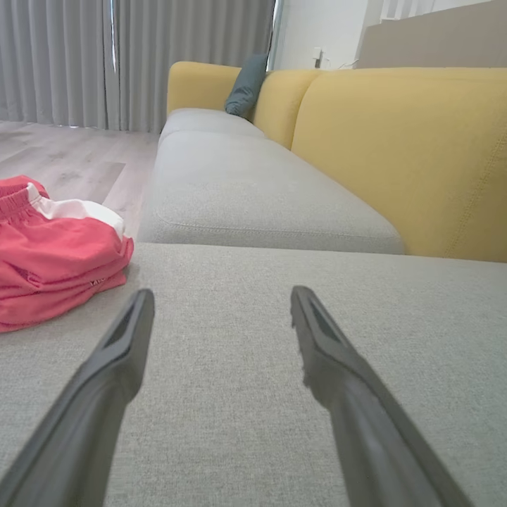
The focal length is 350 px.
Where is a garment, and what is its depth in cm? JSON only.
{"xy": [15, 255], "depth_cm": 28.2}
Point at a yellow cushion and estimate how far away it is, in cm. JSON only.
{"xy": [472, 148], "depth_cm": 63.0}
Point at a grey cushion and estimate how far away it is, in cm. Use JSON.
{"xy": [237, 194], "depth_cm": 75.0}
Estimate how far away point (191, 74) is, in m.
2.63
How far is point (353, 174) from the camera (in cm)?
103.9
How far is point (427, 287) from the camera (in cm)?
42.2
